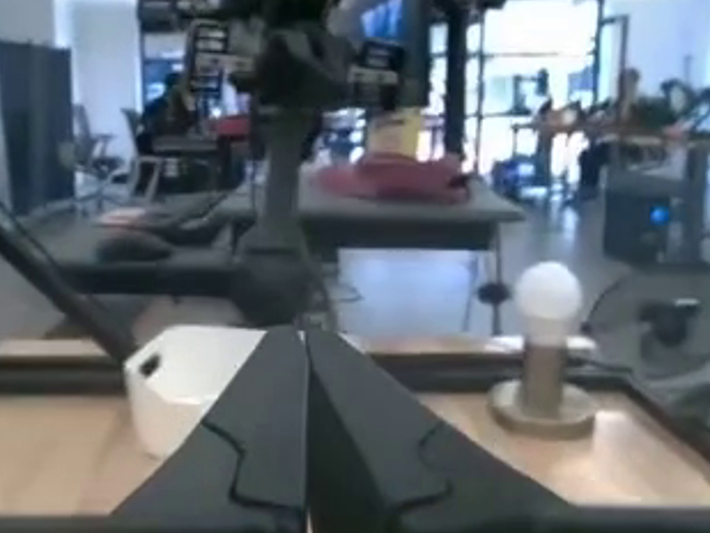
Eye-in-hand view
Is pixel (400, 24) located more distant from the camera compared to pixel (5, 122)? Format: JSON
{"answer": false}

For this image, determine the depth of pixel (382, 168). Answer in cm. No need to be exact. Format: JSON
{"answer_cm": 115}

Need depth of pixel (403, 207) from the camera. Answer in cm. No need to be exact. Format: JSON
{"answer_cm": 112}

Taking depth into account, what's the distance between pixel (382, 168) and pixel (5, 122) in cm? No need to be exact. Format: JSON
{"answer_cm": 437}

